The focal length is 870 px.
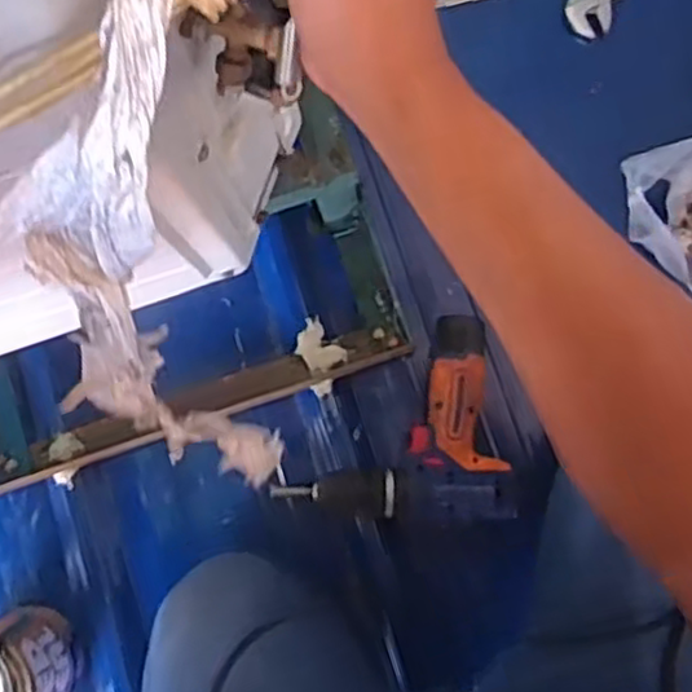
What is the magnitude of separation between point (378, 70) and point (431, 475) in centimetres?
58.6

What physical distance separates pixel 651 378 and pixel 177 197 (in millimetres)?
295

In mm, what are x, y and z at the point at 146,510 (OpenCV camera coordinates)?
(-205, 168, 915)

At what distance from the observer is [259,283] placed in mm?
932

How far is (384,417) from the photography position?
91.3cm

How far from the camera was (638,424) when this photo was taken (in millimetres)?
358

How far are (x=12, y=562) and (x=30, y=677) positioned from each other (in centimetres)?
17.2

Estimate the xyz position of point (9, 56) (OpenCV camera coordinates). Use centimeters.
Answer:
(-12.0, -10.4, 30.6)

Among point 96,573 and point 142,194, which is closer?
point 142,194

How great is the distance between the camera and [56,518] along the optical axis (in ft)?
2.990

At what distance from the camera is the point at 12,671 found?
76.7cm

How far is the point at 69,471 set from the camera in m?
0.907

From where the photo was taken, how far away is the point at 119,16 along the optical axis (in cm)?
23.5

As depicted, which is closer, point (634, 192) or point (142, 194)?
point (142, 194)

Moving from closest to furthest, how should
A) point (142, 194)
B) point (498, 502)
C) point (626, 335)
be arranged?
point (142, 194)
point (626, 335)
point (498, 502)

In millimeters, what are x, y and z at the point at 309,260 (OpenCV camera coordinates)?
(-38, -91, 913)

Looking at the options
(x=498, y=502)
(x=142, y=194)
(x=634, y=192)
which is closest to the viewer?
(x=142, y=194)

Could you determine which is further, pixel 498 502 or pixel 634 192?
pixel 498 502

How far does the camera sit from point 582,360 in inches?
14.18

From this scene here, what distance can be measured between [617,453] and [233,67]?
0.840ft

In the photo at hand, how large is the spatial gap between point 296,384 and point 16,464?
29.7 centimetres

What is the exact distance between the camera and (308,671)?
762 millimetres

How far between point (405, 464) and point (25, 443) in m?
0.388
